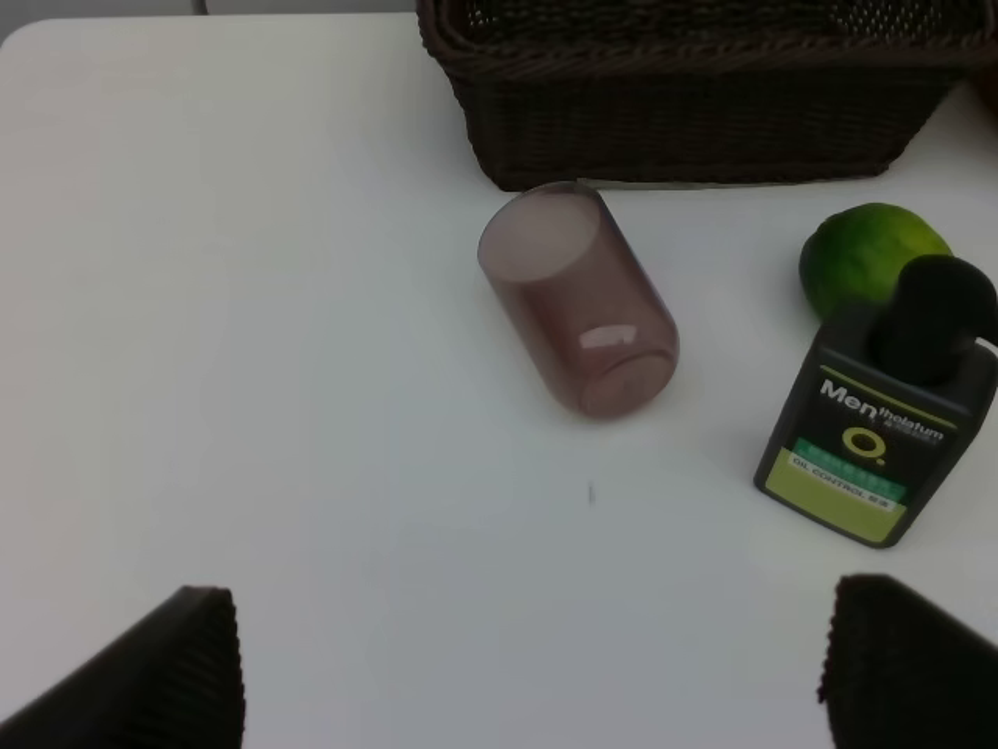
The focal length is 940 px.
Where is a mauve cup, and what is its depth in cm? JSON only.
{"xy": [579, 305], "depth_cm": 40.8}
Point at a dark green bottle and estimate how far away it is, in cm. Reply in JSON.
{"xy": [880, 414], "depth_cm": 33.9}
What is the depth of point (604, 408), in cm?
42.5
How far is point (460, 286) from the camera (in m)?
0.491
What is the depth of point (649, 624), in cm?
38.5
